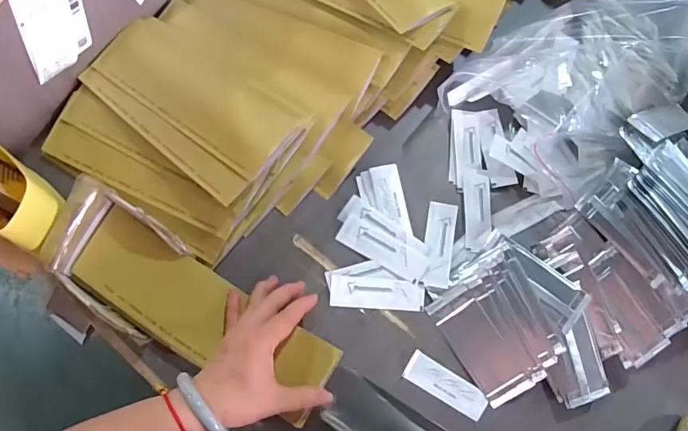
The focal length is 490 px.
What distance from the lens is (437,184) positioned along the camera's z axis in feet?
1.692

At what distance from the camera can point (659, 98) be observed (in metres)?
0.507

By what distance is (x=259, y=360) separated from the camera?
0.379m

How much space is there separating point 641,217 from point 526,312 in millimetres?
155

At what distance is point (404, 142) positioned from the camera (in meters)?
0.530

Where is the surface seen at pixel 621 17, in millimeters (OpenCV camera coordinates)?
(351, -276, 535)

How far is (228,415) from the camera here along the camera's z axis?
1.177 feet

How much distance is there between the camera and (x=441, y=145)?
1.739 feet

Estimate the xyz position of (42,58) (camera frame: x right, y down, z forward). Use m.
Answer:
(-0.328, -0.173, 0.433)

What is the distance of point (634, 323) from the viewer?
43.9 centimetres

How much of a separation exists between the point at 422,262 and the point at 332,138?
0.156 m

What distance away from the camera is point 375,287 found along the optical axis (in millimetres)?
476

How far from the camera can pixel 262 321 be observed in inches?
16.54

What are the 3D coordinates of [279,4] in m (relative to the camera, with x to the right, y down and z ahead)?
(-0.078, -0.237, 0.515)
